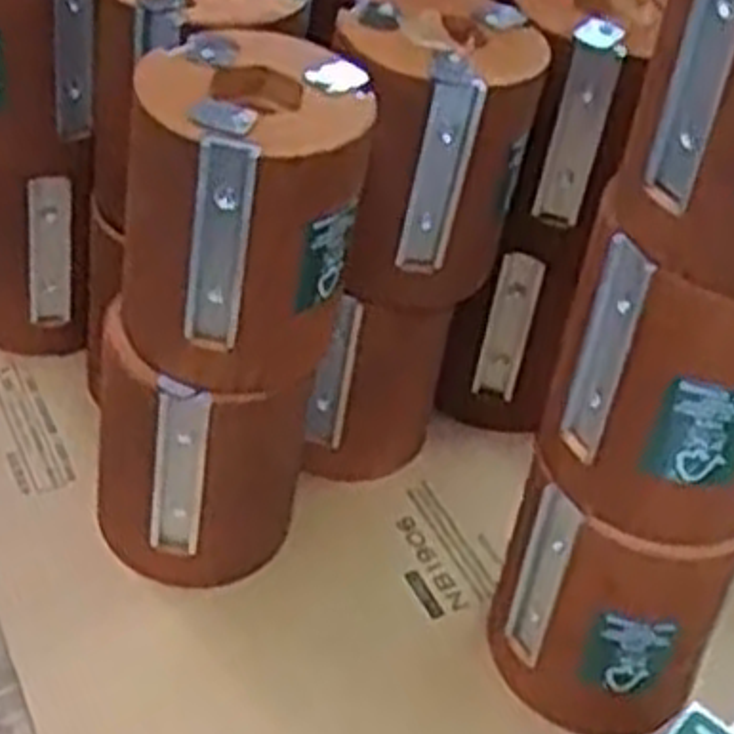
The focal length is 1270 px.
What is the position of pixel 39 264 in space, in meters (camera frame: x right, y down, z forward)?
(-0.148, -0.046, 0.567)

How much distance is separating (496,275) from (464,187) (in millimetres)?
86

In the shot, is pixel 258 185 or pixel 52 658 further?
pixel 52 658

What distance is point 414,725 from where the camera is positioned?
482 mm

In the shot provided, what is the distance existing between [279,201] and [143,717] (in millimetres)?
204

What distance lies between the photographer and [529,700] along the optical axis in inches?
18.97

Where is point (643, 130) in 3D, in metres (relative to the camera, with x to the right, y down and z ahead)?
(0.080, -0.069, 0.368)

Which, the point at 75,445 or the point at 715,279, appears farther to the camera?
the point at 75,445

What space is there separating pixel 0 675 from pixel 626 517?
0.237 meters

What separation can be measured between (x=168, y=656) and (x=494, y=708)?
0.405 ft

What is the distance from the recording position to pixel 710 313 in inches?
14.57

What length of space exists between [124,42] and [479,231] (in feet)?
0.509

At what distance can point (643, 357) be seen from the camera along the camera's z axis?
391mm

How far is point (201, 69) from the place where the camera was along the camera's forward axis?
1.368 ft

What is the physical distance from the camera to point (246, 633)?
0.505 metres

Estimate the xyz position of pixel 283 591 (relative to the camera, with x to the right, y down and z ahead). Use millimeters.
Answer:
(-34, 89, 519)

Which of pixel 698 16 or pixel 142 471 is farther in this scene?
pixel 142 471

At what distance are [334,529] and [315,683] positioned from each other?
0.069m

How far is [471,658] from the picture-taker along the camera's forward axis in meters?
0.504

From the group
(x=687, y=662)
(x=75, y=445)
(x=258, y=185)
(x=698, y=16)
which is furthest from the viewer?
(x=75, y=445)

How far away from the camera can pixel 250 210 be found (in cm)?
39.9

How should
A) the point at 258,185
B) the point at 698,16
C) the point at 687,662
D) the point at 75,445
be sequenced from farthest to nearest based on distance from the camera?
1. the point at 75,445
2. the point at 687,662
3. the point at 258,185
4. the point at 698,16

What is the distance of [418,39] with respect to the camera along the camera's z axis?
0.460 metres
